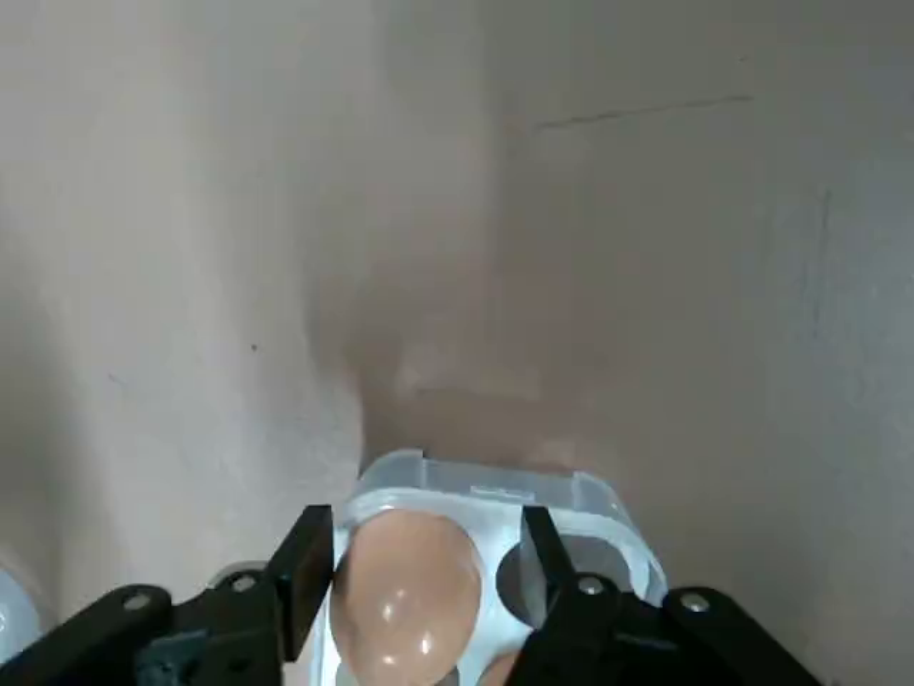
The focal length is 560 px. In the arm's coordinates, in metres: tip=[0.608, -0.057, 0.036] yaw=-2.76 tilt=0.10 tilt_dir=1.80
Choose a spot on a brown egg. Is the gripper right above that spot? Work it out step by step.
Brown egg: at (409, 579)
Where the gripper would land: (430, 530)
Gap right in the picture ≈ -0.004 m
Gap up in the picture ≈ -0.001 m
Picture right, in the arm's axes = (cos(yaw), sin(yaw)) = (cos(-2.76), sin(-2.76)) = (-0.928, -0.372)
Picture up, in the arm's axes = (-sin(yaw), cos(yaw)) = (0.372, -0.928)
Move = gap right × picture right + gap up × picture up = -0.004 × (-0.928, -0.372) + (-0.001) × (0.372, -0.928) = (0.003, 0.002) m
Target = tip + move = (0.608, -0.057) + (0.003, 0.002) = (0.611, -0.055) m
Length of the move = √(0.003² + 0.002²) = 0.004 m
Lined up (within 0.02 m)? 0.004 < 0.02, so yes
